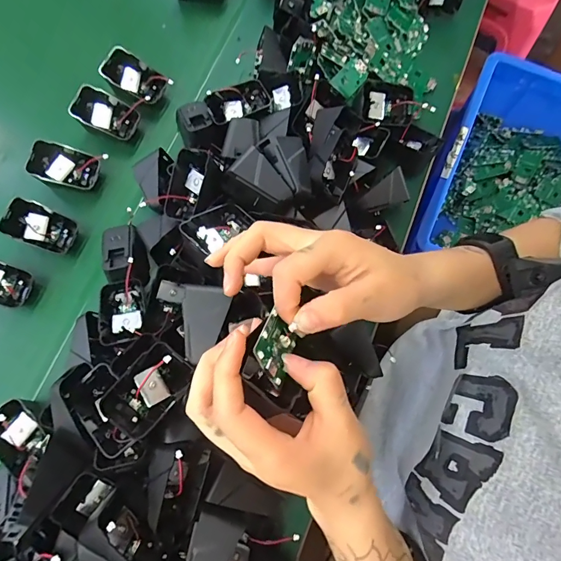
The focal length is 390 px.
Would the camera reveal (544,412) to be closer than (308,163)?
Yes

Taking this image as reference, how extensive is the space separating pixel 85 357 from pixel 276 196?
0.235m

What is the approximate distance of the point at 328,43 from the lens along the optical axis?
483mm

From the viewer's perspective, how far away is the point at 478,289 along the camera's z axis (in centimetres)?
32.5

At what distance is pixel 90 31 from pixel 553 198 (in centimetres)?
120.0

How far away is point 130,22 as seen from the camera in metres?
1.078

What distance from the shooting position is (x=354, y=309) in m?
0.234

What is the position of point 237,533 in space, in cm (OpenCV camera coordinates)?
(-3.6, 20.7, 31.4)

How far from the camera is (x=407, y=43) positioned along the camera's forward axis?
0.522 m

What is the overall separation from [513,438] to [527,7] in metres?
1.085

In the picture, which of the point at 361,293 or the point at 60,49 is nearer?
the point at 361,293

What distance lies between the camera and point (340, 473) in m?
0.226

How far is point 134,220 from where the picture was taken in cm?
43.5

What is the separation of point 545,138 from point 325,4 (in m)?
0.505

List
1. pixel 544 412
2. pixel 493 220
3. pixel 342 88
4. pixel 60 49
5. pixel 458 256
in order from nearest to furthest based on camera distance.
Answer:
pixel 544 412 → pixel 458 256 → pixel 342 88 → pixel 493 220 → pixel 60 49

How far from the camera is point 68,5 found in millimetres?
1027

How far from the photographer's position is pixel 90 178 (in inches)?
17.71

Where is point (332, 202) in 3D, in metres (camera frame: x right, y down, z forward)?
(0.054, -0.080, 0.412)

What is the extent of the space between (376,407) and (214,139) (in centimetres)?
35.8

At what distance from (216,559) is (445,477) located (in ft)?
0.621

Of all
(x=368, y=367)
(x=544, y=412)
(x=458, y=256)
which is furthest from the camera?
(x=368, y=367)

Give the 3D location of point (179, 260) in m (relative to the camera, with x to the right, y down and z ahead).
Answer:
(-0.090, -0.017, 0.350)

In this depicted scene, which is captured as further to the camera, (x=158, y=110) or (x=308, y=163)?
(x=158, y=110)
